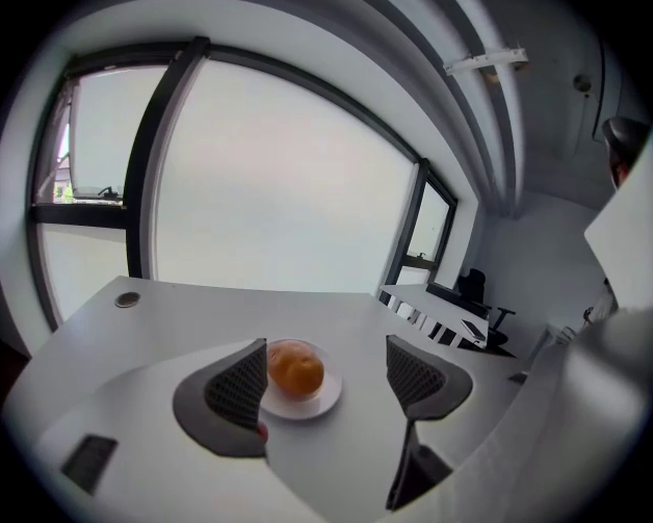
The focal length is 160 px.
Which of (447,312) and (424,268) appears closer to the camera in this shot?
(447,312)

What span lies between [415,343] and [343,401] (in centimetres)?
30.2

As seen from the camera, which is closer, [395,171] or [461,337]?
[461,337]

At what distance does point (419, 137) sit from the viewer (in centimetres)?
80.9

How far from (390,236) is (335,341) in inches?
43.22

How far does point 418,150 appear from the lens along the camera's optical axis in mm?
955

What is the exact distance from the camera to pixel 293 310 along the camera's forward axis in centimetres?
43.8

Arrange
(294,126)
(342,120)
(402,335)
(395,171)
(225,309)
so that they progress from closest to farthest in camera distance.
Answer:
(225,309) → (402,335) → (294,126) → (342,120) → (395,171)

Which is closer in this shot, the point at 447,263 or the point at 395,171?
the point at 395,171

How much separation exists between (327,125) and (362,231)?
70.5 cm

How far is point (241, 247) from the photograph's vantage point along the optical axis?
0.743 m

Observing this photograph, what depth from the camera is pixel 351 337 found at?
38.4 cm

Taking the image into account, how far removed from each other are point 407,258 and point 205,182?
150.1cm

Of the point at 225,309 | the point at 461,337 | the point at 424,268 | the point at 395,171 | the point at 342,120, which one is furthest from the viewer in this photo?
the point at 424,268

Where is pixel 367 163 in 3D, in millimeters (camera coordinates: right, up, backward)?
(268, 643, -917)

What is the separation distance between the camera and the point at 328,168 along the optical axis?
2.677ft

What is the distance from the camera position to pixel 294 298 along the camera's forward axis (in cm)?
49.5

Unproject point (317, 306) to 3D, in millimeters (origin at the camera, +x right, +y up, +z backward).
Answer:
(-28, -143, -490)

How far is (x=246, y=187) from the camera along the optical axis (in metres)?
0.661

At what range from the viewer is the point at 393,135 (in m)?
0.859

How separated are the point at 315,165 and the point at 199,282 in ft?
2.869

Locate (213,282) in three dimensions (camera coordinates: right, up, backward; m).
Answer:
(-0.595, -0.109, -0.724)

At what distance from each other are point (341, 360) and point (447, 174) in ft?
5.445
